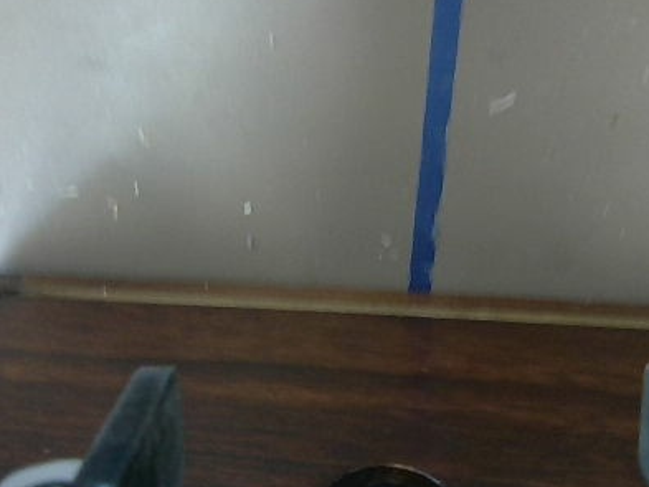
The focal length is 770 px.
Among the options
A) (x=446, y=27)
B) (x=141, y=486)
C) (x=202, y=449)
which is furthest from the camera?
(x=446, y=27)

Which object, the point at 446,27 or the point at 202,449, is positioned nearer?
the point at 202,449

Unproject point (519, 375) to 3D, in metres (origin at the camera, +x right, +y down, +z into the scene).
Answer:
(0.068, 0.046, 0.269)

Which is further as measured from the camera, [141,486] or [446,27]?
[446,27]

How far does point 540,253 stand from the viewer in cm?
30.2

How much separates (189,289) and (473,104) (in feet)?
0.45

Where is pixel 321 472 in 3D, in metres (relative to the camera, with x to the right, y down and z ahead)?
(-0.001, 0.067, 0.232)

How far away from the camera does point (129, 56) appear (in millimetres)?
285

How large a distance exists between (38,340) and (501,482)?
17.1cm

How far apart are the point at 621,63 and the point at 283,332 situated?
0.16 meters

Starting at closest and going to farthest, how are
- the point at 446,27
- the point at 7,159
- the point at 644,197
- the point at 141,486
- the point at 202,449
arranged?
1. the point at 141,486
2. the point at 202,449
3. the point at 446,27
4. the point at 644,197
5. the point at 7,159

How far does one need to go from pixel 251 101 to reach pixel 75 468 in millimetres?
192

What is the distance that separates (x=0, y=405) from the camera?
25.8 centimetres

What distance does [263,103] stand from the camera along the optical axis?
0.942ft

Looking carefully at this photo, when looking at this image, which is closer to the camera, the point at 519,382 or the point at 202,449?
the point at 202,449

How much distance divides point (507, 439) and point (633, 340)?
0.08 m

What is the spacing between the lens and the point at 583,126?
27.6 centimetres

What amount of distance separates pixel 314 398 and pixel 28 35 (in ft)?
0.55

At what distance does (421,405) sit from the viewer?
257 millimetres

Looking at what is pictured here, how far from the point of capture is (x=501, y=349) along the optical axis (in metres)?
0.28

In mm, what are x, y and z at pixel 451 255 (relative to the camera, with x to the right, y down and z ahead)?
(51, 5, 307)

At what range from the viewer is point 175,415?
146 millimetres

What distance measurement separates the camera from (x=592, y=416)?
25.0cm
